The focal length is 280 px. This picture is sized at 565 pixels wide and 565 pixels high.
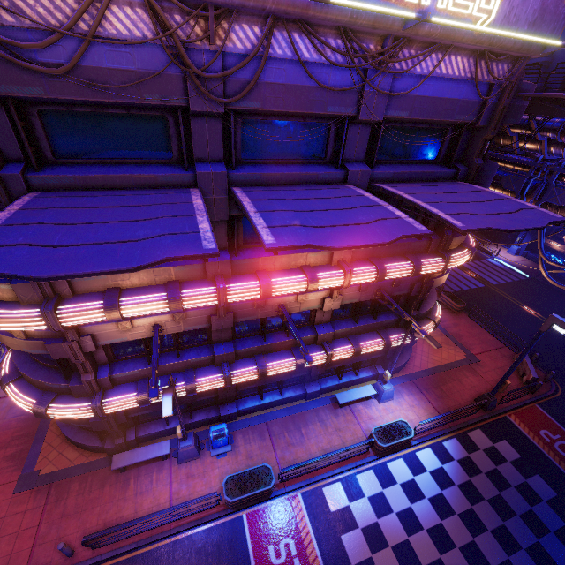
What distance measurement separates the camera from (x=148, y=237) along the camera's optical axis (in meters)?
5.39

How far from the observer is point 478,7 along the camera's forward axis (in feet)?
23.7

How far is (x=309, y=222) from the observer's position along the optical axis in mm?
6500

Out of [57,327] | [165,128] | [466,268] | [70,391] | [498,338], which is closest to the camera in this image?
[165,128]

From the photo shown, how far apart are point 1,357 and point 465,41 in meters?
26.8

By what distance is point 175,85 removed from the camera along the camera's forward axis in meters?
6.98

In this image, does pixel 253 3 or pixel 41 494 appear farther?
pixel 41 494

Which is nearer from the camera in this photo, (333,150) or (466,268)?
(333,150)

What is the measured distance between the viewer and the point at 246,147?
8.95 metres

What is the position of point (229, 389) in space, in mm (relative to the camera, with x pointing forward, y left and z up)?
(13766, 2560, -5227)

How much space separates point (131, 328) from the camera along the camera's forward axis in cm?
1029

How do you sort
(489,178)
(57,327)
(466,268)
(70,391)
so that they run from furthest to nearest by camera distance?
(466,268) → (489,178) → (70,391) → (57,327)

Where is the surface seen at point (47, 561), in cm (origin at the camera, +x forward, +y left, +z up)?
(1063, 886, -1052)

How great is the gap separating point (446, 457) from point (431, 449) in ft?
2.44

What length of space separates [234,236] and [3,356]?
759 inches

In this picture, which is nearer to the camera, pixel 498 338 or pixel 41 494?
pixel 41 494

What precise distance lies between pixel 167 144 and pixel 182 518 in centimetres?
1453

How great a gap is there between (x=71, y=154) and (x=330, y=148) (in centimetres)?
769

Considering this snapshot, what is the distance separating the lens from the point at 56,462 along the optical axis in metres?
13.4

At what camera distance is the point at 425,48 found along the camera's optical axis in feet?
26.5

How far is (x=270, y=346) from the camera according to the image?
13422 mm

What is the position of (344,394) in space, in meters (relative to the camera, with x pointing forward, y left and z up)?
(16.61, -3.66, -6.57)

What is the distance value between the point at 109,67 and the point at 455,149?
37.8 ft
